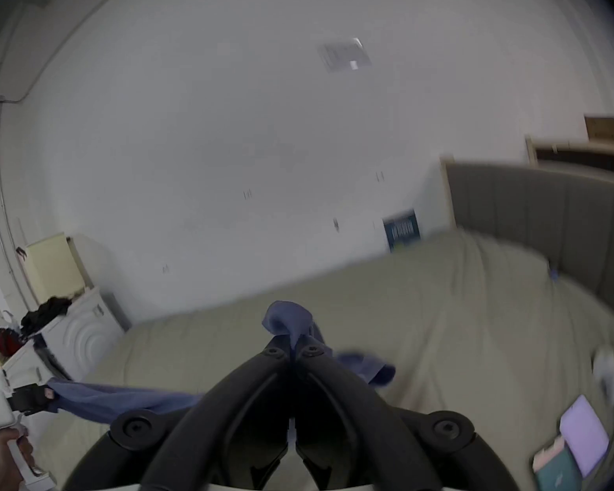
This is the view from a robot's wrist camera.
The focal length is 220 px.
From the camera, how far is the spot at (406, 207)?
103.7 cm.

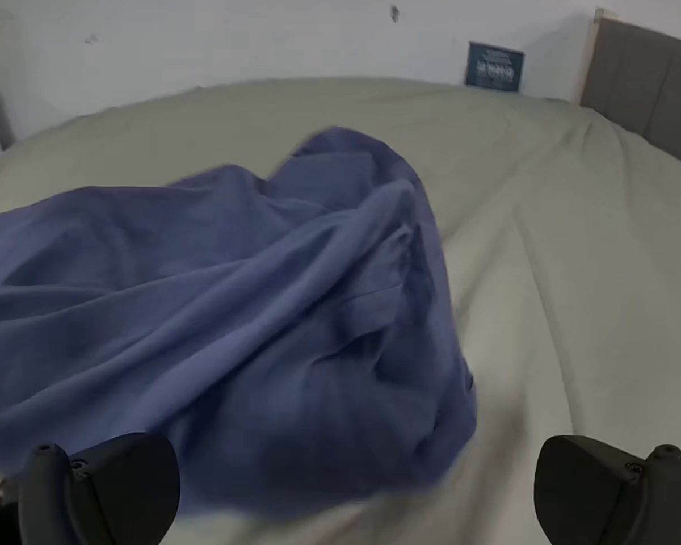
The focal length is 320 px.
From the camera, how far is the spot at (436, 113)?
47.5 cm.

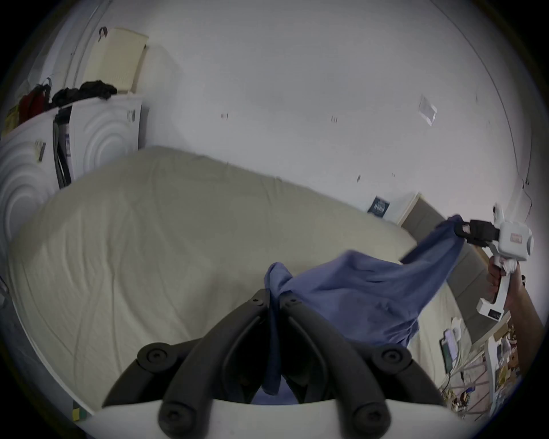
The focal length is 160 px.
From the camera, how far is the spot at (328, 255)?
50.7 cm.

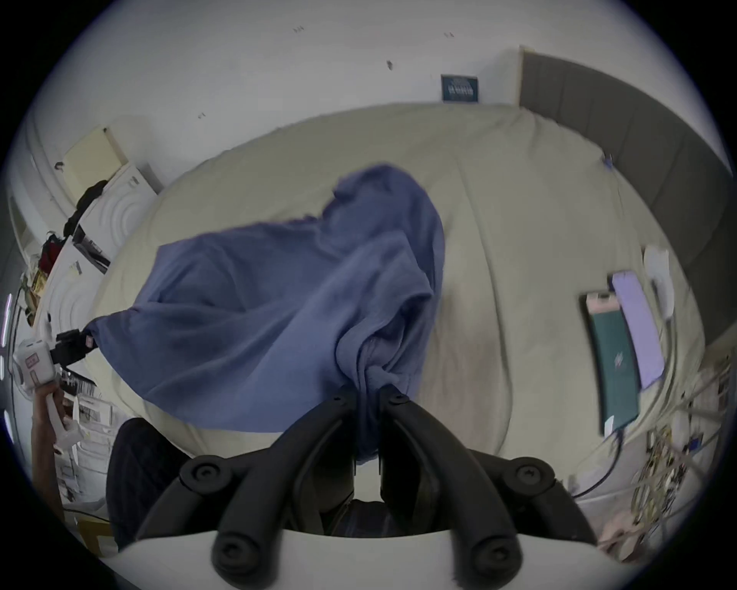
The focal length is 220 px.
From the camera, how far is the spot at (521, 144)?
33.7 cm.

